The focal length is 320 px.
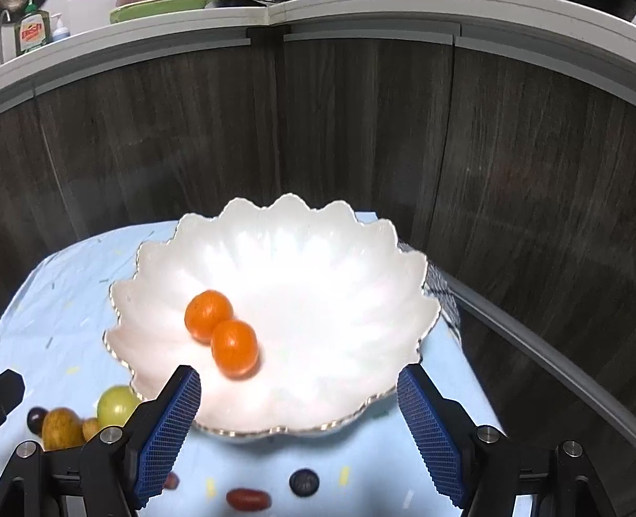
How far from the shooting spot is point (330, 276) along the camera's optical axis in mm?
357

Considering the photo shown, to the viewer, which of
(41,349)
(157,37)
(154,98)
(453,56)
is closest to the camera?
(41,349)

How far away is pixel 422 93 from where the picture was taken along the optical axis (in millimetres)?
364

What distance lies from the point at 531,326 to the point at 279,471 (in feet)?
1.170

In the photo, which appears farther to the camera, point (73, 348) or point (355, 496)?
point (73, 348)

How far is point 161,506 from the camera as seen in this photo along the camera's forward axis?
162 millimetres

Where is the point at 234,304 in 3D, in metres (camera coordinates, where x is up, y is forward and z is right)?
(-0.048, 0.333, -0.088)

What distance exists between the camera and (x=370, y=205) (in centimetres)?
52.7

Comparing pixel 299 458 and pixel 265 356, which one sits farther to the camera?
pixel 265 356

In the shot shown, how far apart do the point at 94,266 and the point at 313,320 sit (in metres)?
0.327

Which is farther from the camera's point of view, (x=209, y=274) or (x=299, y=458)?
(x=209, y=274)

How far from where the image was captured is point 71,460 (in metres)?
0.053

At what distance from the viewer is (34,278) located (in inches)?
13.82

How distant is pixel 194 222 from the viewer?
13.67 inches

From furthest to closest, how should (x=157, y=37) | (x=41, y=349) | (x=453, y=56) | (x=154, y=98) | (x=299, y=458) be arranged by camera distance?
(x=154, y=98)
(x=157, y=37)
(x=453, y=56)
(x=41, y=349)
(x=299, y=458)

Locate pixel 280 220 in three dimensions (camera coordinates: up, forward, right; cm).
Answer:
(4.5, 38.0, -4.4)

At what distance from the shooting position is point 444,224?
0.423 m

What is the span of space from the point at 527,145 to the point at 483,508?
1.160 feet

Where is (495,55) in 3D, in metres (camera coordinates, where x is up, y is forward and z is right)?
(0.224, 0.264, 0.197)

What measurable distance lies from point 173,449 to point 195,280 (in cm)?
27.9

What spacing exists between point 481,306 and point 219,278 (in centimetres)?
35.3

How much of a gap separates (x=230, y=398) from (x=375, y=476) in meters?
0.130

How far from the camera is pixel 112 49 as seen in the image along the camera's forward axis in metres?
0.360
